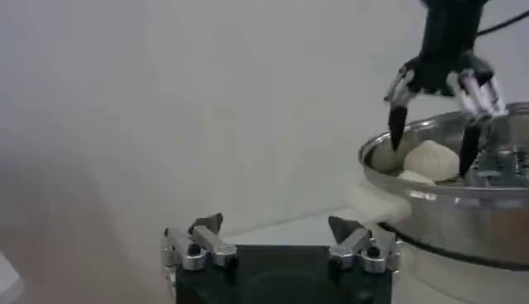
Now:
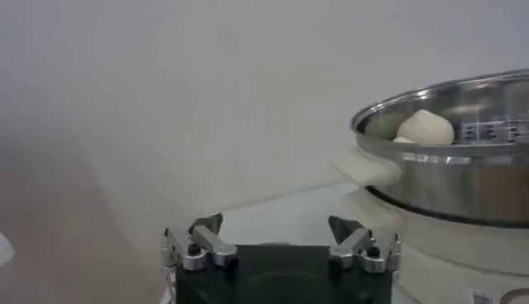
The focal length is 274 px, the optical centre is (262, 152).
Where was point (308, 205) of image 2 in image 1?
[315, 230]
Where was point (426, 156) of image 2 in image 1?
[434, 195]
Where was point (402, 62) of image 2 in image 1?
hidden
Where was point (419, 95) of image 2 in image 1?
[425, 125]
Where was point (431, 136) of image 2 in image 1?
[438, 167]
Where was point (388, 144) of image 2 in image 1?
[395, 180]
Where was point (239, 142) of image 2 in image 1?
[245, 167]
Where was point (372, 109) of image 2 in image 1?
[378, 139]
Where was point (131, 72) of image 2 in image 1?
[141, 100]
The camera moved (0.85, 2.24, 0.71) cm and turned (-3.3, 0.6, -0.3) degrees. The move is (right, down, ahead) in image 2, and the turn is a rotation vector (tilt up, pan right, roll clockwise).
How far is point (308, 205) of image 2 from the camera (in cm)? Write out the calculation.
In image 1: (315, 230)
Lens distortion: small
Without the rotation = (315, 230) rotated by (3.3, -0.6, 0.3) degrees = (311, 213)
Shift in y = 213 - 205 = 8 px, too small to triangulate
Depth ≈ 63.2 cm
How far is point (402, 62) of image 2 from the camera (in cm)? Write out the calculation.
In image 1: hidden, so can't triangulate
Depth ≈ 58.8 cm
